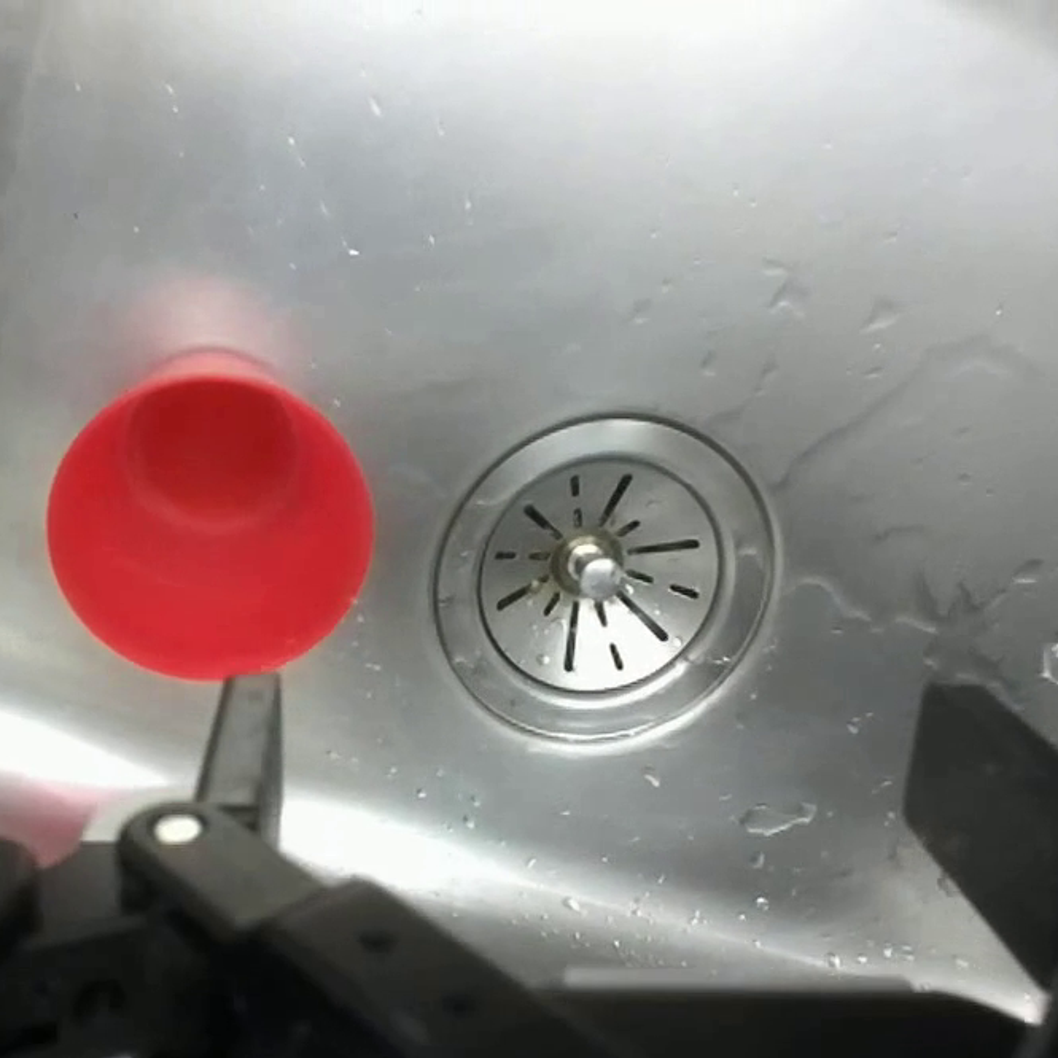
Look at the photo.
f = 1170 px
Taking error as where the robot ended minus where it should be, in image x increasing rightward: if it should be at the drain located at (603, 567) but ended at the red cup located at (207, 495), is the error negative or positive?

Negative

Starting at the middle of the photo, does the path to the red cup head away from or towards the left border?

Towards

